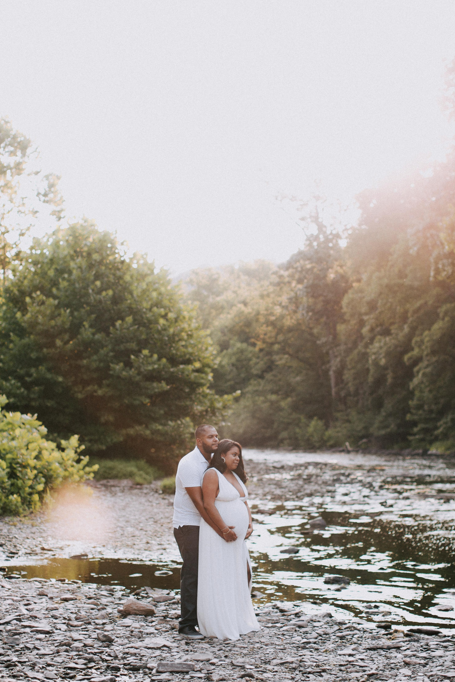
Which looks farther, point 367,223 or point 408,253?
point 367,223

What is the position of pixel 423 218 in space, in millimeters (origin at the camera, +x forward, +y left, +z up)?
(33723, -9870, 6164)

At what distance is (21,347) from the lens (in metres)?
23.2

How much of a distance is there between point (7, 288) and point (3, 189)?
20937 mm

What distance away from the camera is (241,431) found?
61647mm

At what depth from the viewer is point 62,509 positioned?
1477 centimetres

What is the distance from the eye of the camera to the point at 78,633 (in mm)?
6646

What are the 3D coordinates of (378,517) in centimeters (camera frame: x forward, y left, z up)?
(1567, -347, -406)

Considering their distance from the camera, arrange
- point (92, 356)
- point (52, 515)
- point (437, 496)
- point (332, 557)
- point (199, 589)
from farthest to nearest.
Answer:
1. point (92, 356)
2. point (437, 496)
3. point (52, 515)
4. point (332, 557)
5. point (199, 589)

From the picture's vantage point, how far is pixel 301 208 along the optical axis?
55.8 m

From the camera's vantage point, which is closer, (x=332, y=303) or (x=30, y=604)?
(x=30, y=604)

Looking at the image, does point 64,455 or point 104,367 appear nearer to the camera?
point 64,455

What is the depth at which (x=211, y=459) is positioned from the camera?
7116 mm

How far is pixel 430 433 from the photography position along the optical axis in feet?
135

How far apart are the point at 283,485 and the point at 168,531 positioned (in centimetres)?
1095

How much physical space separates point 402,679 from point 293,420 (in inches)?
2080

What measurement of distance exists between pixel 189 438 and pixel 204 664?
62.0 feet

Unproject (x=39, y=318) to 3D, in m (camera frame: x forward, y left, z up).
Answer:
(22.78, 6.41, 0.77)

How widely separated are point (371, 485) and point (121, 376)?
9291mm

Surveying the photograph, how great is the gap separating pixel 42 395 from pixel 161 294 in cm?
566

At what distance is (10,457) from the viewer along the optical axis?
14.0 metres

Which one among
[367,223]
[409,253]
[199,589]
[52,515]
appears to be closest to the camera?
[199,589]

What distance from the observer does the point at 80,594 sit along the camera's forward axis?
8251mm
